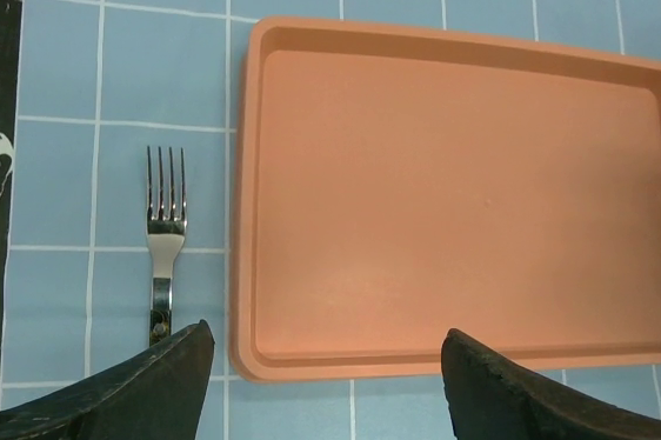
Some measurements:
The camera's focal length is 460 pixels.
**Looking at this photo, what's the depth of the tray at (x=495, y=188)? Answer in m. A rough figure will do.**
0.33

**Along the approach axis only, how far from the fingertips to the fork? Answer in m. A rough figure will do.**
0.13

**The gripper must shift which way to line up with the fork, left or right?**
left

**Must the jaws be moved left so they line up with the tray? True or false?**
False

